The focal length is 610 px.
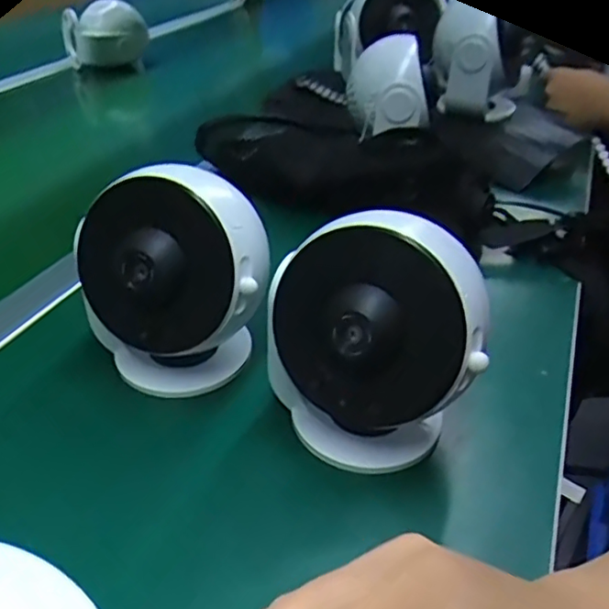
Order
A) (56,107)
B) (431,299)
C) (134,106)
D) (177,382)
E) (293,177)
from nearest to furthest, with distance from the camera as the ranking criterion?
(431,299) < (177,382) < (293,177) < (56,107) < (134,106)

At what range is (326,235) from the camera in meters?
0.293

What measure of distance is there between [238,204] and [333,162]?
25.5cm

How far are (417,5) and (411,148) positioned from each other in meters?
0.245

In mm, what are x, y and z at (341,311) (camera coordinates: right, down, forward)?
(18, 3, 290)

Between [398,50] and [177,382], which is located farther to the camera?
[398,50]

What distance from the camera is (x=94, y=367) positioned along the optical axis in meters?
0.379

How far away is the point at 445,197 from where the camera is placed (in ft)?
1.629

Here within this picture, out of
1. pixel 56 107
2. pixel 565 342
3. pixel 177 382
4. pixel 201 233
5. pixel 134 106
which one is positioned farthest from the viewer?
pixel 134 106

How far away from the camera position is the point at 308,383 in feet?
1.017

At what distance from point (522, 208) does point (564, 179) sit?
0.157 meters

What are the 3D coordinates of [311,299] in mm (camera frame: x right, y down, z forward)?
(3, -2, 301)

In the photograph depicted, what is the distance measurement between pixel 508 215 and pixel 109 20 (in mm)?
708

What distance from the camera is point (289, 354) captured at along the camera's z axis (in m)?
0.313

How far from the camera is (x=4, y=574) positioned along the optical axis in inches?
5.72

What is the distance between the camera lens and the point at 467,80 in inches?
23.89

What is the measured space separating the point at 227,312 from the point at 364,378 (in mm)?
86

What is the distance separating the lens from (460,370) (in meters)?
0.278

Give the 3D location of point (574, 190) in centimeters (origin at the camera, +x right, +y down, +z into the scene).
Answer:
(27.8, -11.8, 63.0)

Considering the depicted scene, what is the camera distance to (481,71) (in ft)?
1.930

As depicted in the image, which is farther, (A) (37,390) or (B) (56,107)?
(B) (56,107)

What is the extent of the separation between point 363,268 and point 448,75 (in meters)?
0.427

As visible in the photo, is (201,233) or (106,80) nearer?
(201,233)
